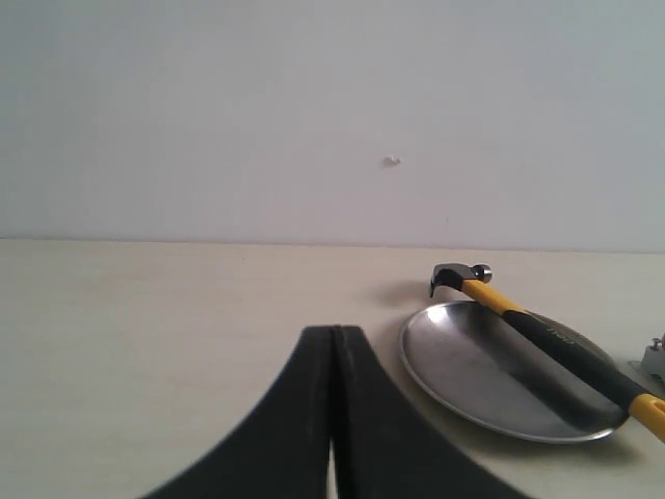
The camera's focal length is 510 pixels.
* **nearer to lens (pixel [247, 336] / pixel [295, 96]):** Pixel [247, 336].
* **sensor-to-pixel [228, 423] distance:** 39.9 centimeters.
* **point-to-point distance pixel [283, 192]–pixel [247, 336]:** 22.6 centimeters.
* **farther object (pixel [431, 348] | pixel [213, 478]):** Pixel [431, 348].
* **camera-to-pixel [283, 192] distance:** 67.0 centimeters.
* **pixel [559, 408] z distance from camera:** 43.6 centimeters.
